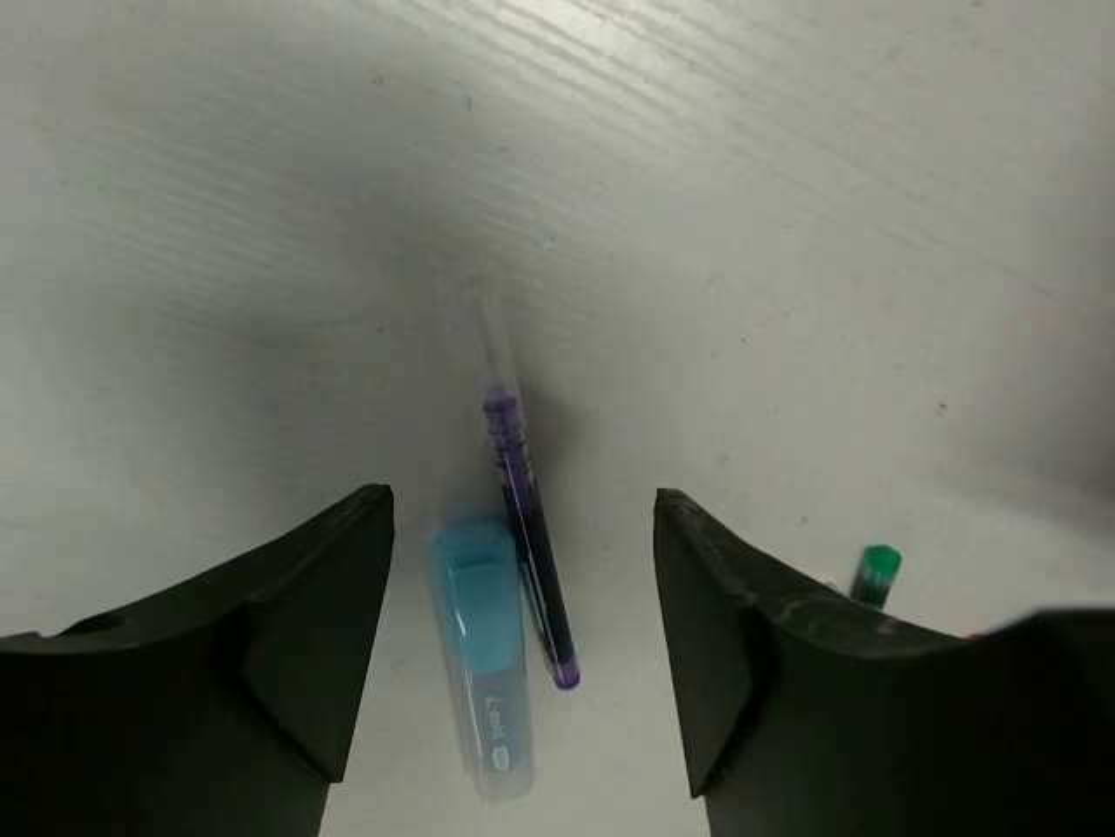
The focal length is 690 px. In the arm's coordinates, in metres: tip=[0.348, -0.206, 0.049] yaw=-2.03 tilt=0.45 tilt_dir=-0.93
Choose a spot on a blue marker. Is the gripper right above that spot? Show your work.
Blue marker: at (474, 553)
Spot straight below the gripper: (496, 427)
Error right in the image ≈ -0.008 m
Error up in the image ≈ -0.033 m
Image right, in the arm's axes = (cos(yaw), sin(yaw)) = (cos(-2.03), sin(-2.03)) = (-0.443, -0.896)
Image up, in the arm's axes = (-sin(yaw), cos(yaw)) = (0.896, -0.443)
Move = error right × image right + error up × image up = -0.008 × (-0.443, -0.896) + (-0.033) × (0.896, -0.443) = (-0.026, 0.022) m
New position = tip + move = (0.348, -0.206) + (-0.026, 0.022) = (0.322, -0.184) m
Length of the move = √((-0.026)² + 0.022²) = 0.034 m
Lined up (within 0.02 m)? 0.034 ≥ 0.02, so no
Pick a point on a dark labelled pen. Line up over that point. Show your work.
Dark labelled pen: at (466, 297)
Spot straight below the gripper: (496, 427)
Error right in the image ≈ -0.005 m
Error up in the image ≈ 0.035 m
Image right, in the arm's axes = (cos(yaw), sin(yaw)) = (cos(-2.03), sin(-2.03)) = (-0.443, -0.896)
Image up, in the arm's axes = (-sin(yaw), cos(yaw)) = (0.896, -0.443)
Move = error right × image right + error up × image up = -0.005 × (-0.443, -0.896) + 0.035 × (0.896, -0.443) = (0.034, -0.011) m
New position = tip + move = (0.348, -0.206) + (0.034, -0.011) = (0.382, -0.217) m
Length of the move = √(0.034² + (-0.011)²) = 0.036 m
Lined up before the move (within 0.02 m)? 0.036 ≥ 0.02, so no
